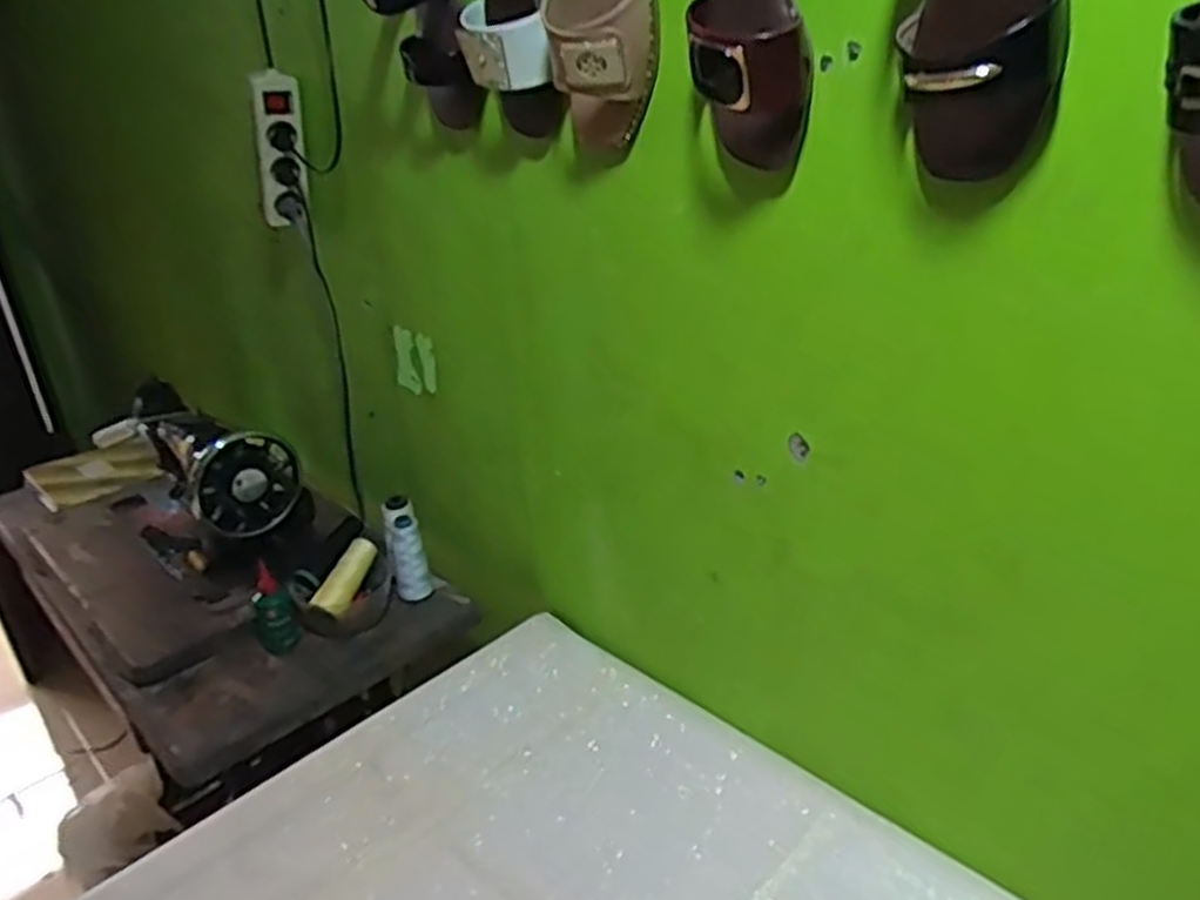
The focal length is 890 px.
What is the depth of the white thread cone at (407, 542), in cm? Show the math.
Endpoints: (394, 494), (418, 602)
Actual span ≈ 14.6 cm
Span in pixels = √((418 - 394)² + (602 - 494)²) = 111 px
Depth = focal length · actual span / span in pixels = 890 · 14.6 / 111 = 117.1 cm
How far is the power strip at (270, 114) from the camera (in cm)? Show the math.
Endpoints: (271, 68), (287, 226)
Actual span ≈ 19.6 cm
Span in pixels = √((287 - 271)² + (226 - 68)²) = 159 px
Depth = focal length · actual span / span in pixels = 890 · 19.6 / 159 = 109.7 cm
